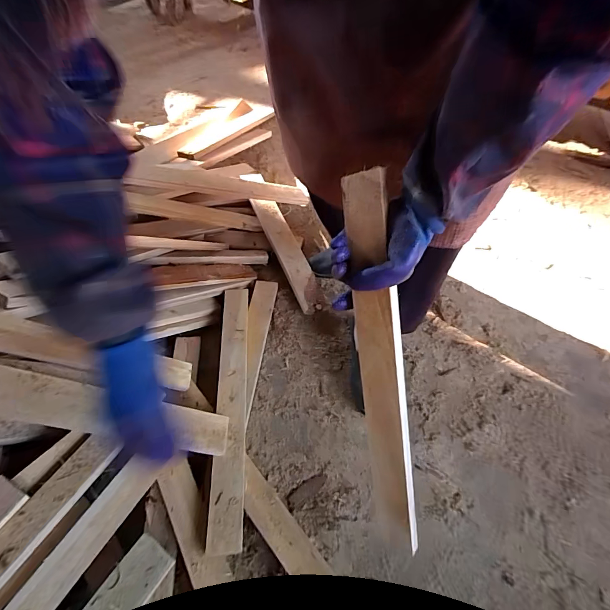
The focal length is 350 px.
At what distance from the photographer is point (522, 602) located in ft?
1.767

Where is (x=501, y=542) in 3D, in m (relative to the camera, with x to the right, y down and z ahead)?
(0.327, 0.396, 0.585)

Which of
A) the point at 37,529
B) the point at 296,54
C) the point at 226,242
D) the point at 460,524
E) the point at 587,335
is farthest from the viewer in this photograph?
the point at 226,242

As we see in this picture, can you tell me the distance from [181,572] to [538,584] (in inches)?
22.31

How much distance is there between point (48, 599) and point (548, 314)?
1060 mm

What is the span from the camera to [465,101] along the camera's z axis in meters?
0.316

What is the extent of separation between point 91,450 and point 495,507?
0.695 meters

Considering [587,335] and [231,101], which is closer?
[587,335]

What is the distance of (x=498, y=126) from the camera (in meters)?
0.305

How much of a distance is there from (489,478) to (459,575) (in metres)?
0.165

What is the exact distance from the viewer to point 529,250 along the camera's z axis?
0.943m

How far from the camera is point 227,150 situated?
123.6 centimetres

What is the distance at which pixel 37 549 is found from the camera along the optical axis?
51.6 cm

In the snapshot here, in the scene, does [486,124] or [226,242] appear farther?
[226,242]

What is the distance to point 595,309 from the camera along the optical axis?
0.833 meters

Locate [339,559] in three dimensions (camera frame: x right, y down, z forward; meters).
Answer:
(0.057, 0.416, 0.575)

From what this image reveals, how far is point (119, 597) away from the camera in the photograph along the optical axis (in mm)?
497

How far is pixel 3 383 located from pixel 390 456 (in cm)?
54.9

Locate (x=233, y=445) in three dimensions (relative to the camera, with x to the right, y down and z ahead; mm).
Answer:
(-127, 251, 628)

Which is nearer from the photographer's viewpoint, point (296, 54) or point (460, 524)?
point (296, 54)

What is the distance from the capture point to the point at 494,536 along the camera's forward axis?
591 millimetres

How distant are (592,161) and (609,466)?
1.011 meters

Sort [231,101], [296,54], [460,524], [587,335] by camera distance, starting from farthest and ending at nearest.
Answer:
[231,101]
[587,335]
[460,524]
[296,54]
